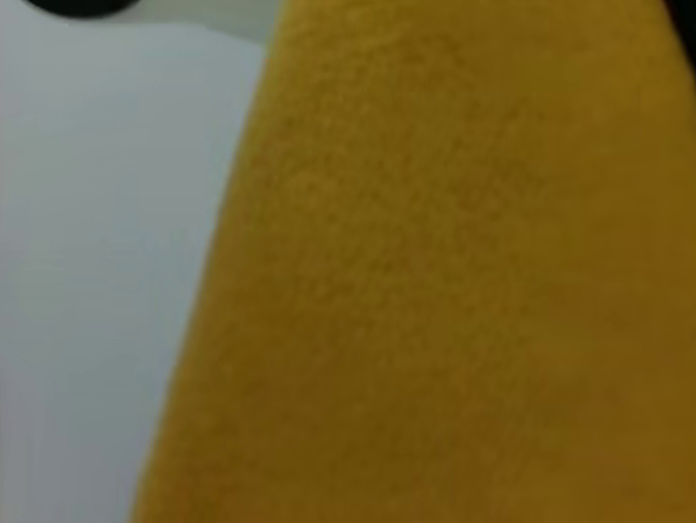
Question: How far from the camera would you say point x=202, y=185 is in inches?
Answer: approximately 30.2 inches

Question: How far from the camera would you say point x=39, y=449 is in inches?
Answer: approximately 32.1 inches

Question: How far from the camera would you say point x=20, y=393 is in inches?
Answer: approximately 31.8 inches

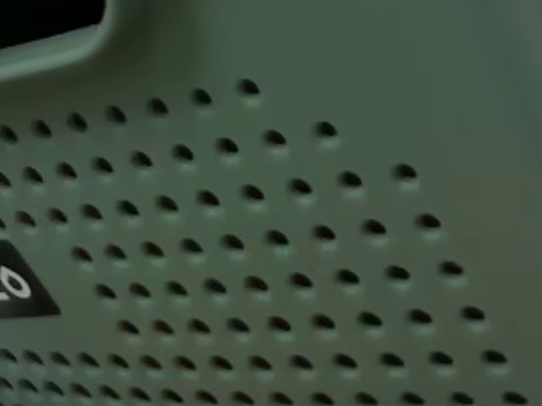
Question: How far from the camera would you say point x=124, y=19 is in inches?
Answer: approximately 7.7 inches

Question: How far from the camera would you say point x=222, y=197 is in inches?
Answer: approximately 8.7 inches

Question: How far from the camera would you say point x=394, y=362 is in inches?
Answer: approximately 9.2 inches

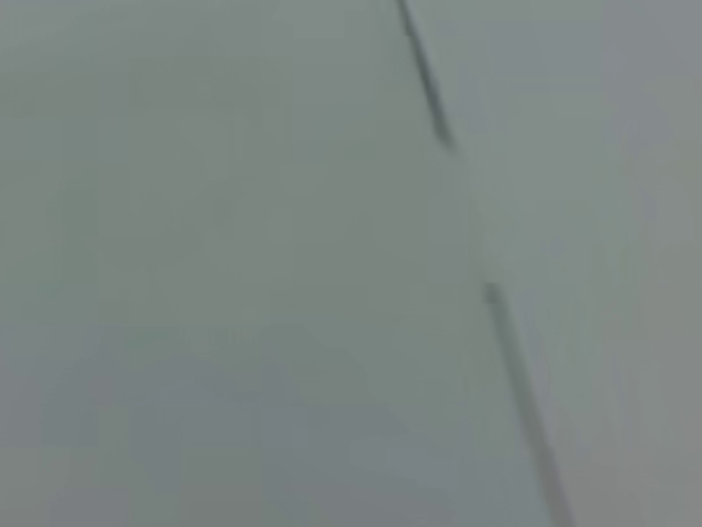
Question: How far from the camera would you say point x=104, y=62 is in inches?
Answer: approximately 30.6 inches

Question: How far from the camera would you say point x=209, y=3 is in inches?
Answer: approximately 30.7 inches

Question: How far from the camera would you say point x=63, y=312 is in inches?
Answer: approximately 30.5 inches

